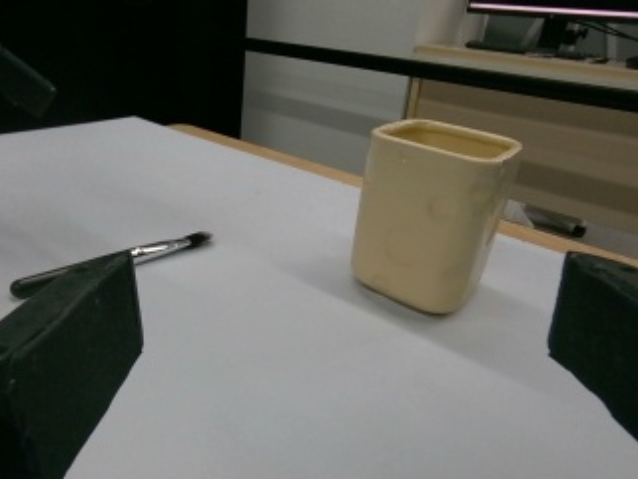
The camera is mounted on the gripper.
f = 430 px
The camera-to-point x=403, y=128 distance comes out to 30 cm.
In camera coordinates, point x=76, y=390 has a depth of 7 cm.
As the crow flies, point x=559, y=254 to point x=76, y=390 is 42 cm.
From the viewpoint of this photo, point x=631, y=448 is 21 cm away.
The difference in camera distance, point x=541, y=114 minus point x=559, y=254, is 87 cm.
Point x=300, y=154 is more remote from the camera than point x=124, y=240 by 147 cm.
